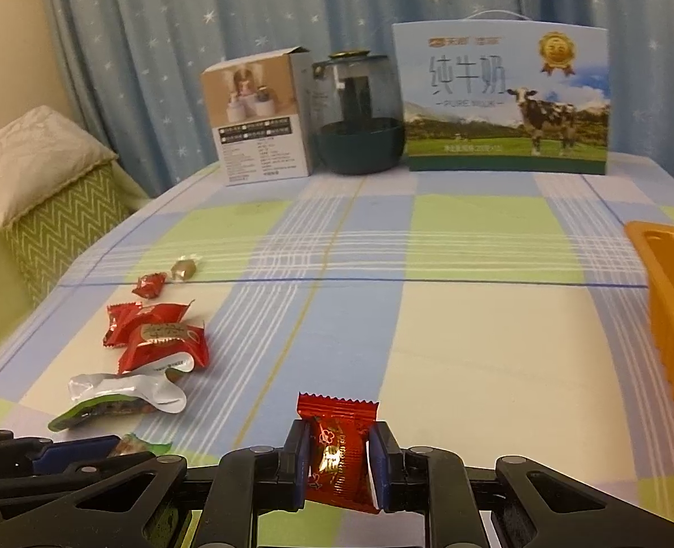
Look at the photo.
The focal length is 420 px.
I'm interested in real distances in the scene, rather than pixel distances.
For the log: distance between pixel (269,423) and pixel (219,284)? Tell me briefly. I'd say 17.4 cm.
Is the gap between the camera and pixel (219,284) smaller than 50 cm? yes
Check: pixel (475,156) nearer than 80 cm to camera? yes
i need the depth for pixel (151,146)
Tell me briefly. It's roughly 130.1 cm from the lens.
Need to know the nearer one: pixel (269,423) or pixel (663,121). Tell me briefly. Pixel (269,423) is nearer.
